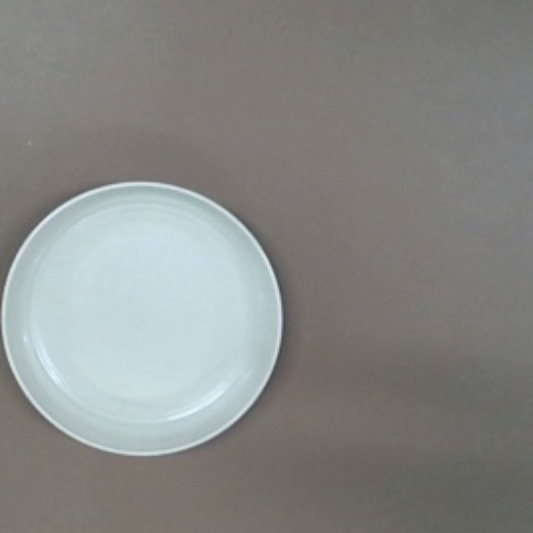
- Would the beige plate make it through a 300 mm-wide passage?
1. No
2. Yes
- 2
- Estimate how far from the lens the beige plate is.
1. 564 mm
2. 1141 mm
3. 802 mm
4. 397 mm
- 1
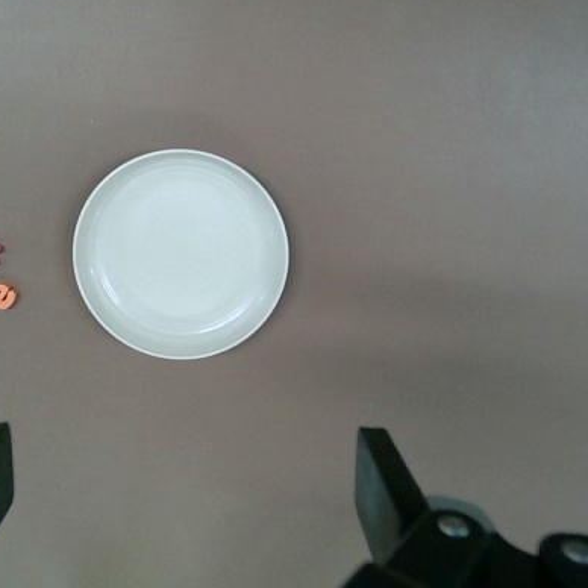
- Estimate how far from the lens the beige plate is.
1. 561 mm
2. 311 mm
- 1
